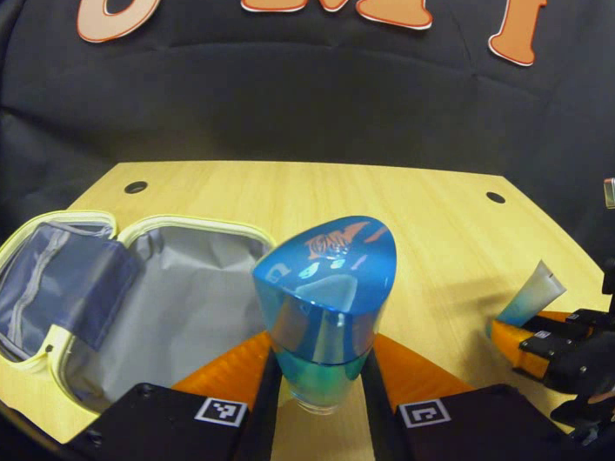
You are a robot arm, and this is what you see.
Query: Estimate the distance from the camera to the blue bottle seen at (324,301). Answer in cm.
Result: 6.8 centimetres
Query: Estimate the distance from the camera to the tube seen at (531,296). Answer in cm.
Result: 19.1 centimetres
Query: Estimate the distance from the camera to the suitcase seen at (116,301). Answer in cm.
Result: 26.9 centimetres
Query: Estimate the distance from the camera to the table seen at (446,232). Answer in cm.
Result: 47.4 centimetres
